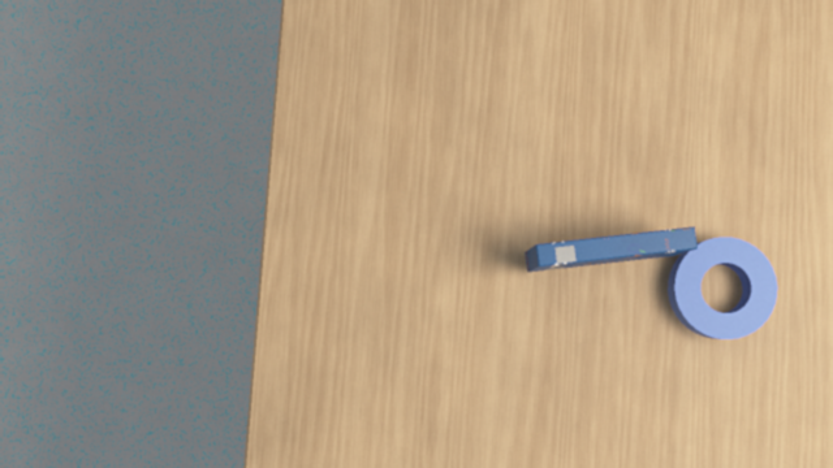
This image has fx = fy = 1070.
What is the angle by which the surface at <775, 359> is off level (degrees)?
Approx. 0°.
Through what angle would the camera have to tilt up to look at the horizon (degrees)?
Approx. 85°.
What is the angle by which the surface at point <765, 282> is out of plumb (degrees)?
Approx. 90°.
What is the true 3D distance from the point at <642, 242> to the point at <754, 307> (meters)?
Approx. 0.100 m.
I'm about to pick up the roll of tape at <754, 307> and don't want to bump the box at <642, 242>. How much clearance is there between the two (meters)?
Approx. 0.004 m.
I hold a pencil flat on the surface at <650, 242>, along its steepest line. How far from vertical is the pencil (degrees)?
Approx. 90°.
